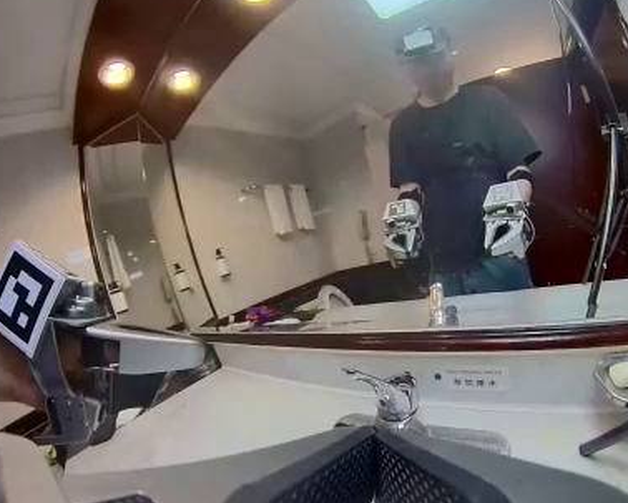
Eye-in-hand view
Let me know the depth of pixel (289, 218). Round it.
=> 190 centimetres
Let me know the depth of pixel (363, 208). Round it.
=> 195 centimetres
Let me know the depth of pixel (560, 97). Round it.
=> 84 centimetres
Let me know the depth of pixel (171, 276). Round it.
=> 136 centimetres
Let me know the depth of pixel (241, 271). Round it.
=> 163 centimetres
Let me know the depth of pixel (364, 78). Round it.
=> 166 centimetres
